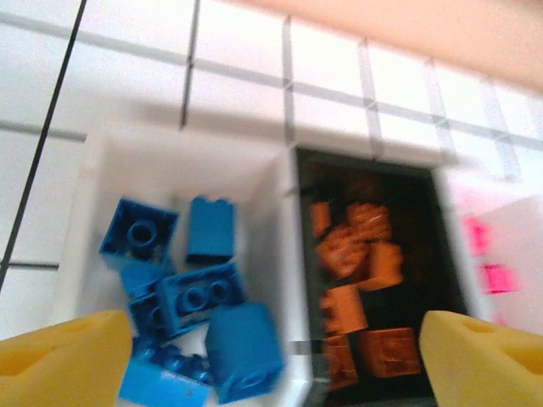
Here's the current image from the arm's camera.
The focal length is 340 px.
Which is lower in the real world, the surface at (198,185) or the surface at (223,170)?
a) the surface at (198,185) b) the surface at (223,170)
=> a) the surface at (198,185)
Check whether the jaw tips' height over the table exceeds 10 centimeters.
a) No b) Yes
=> b) Yes
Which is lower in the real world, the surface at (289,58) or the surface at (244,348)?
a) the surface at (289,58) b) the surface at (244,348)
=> a) the surface at (289,58)
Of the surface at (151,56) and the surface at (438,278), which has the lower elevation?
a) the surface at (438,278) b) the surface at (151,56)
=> b) the surface at (151,56)
